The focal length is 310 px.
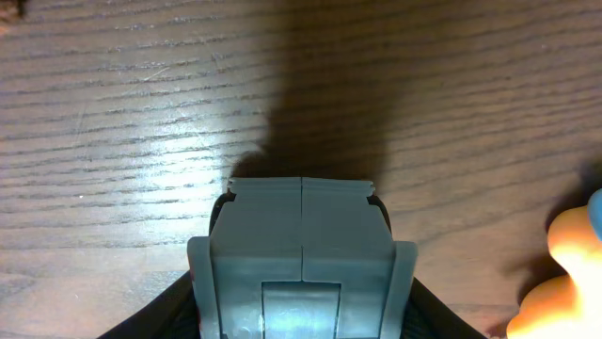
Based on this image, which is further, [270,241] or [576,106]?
[576,106]

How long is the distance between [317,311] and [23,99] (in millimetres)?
122

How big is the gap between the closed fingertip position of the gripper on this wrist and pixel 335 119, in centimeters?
5.8

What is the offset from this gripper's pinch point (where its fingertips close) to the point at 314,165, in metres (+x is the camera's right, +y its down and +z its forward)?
(0.007, -0.036, 0.027)

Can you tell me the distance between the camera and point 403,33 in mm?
99

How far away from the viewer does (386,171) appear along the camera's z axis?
0.12 metres

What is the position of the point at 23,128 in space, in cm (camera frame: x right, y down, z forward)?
(-10.1, -1.5, 11.1)

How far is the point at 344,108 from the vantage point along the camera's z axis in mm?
111

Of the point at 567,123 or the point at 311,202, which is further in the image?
the point at 567,123

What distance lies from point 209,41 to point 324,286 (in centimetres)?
8.2

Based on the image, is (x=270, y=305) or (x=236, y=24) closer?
(x=270, y=305)

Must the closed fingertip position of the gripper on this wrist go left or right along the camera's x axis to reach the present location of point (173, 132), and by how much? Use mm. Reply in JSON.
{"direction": "left", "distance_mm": 46}

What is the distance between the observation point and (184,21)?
96mm

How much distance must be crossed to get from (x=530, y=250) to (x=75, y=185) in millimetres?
210

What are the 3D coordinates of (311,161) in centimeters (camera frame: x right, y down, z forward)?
(0.5, -0.3, 12.1)

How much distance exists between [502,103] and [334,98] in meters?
0.06

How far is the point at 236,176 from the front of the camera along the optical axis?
0.12m

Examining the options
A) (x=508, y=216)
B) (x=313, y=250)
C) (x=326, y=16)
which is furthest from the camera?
(x=508, y=216)

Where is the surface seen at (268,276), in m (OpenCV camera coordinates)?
(-0.007, 0.024, 0.069)

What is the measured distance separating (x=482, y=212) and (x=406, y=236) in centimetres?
3.5

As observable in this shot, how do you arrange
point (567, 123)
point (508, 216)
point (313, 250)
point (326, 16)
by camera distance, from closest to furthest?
point (313, 250) < point (326, 16) < point (567, 123) < point (508, 216)

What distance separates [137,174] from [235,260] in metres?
0.07

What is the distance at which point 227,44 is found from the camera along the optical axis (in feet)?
0.33

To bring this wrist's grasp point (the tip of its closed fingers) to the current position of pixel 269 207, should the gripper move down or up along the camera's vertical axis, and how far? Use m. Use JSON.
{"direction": "up", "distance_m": 0.024}

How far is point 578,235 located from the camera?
12.6cm

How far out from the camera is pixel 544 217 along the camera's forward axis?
5.48 inches

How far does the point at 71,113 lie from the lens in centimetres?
10.9
